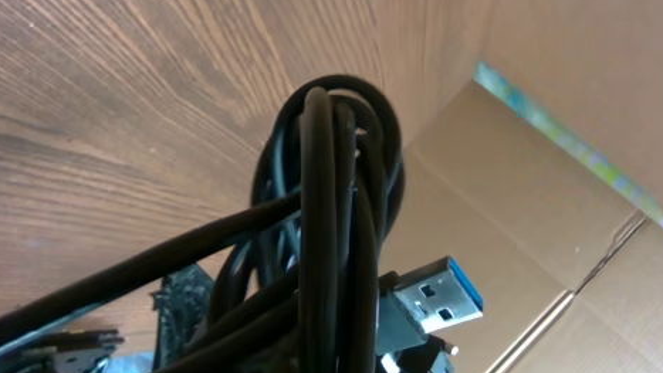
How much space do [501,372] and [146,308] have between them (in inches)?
25.42

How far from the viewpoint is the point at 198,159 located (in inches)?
17.91

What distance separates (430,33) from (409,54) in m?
0.044

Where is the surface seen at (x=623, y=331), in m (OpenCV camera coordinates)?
(0.540, 0.267, 0.835)

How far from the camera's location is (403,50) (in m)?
0.630

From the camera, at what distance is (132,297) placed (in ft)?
1.824

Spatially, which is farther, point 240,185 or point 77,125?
point 240,185

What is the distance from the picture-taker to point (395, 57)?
0.630 meters

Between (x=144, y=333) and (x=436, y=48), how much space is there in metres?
0.609

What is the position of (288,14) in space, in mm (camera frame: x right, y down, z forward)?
(-37, -150, 404)

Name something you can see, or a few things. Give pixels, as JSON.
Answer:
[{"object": "looped cables", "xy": [330, 219]}]

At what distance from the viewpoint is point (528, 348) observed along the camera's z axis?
0.858 meters

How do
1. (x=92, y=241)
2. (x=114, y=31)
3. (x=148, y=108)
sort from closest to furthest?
1. (x=114, y=31)
2. (x=148, y=108)
3. (x=92, y=241)

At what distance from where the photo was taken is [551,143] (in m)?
0.939

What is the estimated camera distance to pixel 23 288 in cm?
39.7

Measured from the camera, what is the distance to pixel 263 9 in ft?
1.228

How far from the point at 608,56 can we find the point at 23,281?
2.514 ft

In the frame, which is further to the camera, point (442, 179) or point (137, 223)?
point (442, 179)
